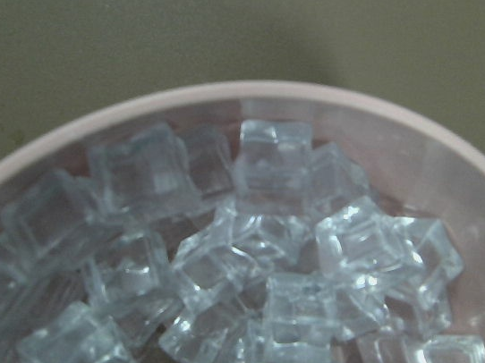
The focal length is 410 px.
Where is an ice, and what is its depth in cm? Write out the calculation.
Location: (270, 165)
Endpoints: (235, 165), (307, 169)
Size in pixels = sqrt((307 - 235)^2 + (169 - 165)^2) = 72 px
Physical size: about 2.2 cm
Depth = focal length * physical size / size in pixels = 410 * 2.2 / 72 = 12.5 cm
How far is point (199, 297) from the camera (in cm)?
14.5
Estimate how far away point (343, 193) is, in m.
0.132
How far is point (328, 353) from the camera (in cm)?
14.1
